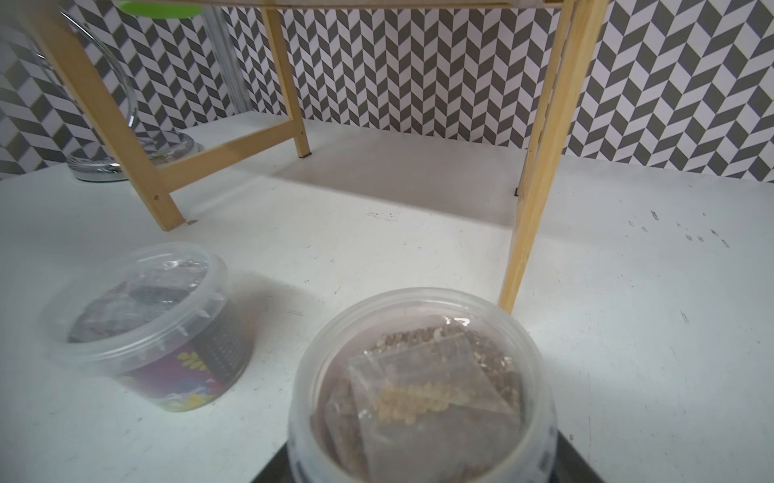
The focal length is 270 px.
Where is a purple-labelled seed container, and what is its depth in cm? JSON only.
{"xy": [143, 324], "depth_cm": 12.1}
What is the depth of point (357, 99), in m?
0.566
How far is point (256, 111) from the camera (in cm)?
63.8
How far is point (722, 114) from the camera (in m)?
0.386
